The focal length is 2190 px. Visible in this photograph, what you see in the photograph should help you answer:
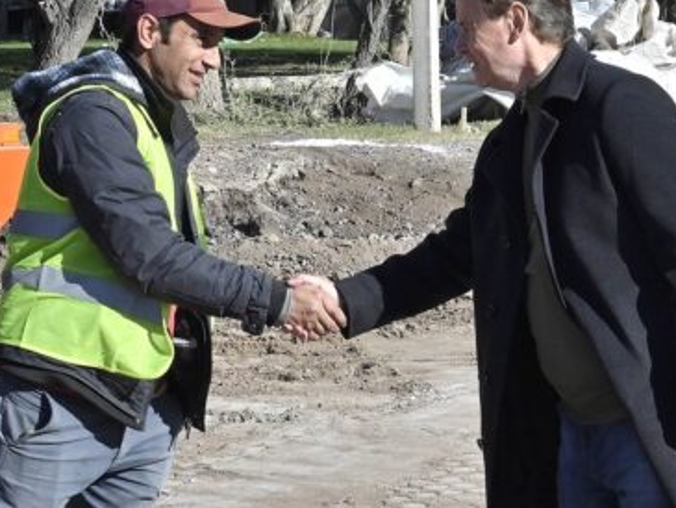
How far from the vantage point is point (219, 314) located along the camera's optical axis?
483 centimetres

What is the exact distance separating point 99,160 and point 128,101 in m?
0.17

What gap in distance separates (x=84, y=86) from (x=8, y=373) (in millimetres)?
635

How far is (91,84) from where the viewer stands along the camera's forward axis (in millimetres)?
4705

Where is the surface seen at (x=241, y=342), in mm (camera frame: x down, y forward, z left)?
(459, 11446, 502)

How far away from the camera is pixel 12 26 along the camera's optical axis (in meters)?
61.5

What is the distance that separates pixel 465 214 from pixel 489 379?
0.63 m

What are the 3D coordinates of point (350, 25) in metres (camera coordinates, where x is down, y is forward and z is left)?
(-5.62, 53.89, -0.32)

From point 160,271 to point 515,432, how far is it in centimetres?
82

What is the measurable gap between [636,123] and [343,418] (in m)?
5.16

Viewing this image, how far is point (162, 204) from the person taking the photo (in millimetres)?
4695

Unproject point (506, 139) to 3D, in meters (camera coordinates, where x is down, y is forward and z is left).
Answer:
(-0.24, 4.58, -0.35)

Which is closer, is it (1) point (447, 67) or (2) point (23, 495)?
(2) point (23, 495)

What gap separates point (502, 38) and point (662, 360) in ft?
2.37

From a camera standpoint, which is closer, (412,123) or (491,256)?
(491,256)

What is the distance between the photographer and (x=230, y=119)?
20.8 metres

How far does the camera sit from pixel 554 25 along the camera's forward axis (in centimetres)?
444

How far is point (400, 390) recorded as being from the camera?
33.0ft

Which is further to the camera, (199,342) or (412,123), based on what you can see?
(412,123)

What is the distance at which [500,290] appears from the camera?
450cm

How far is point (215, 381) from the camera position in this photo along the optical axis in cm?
1027
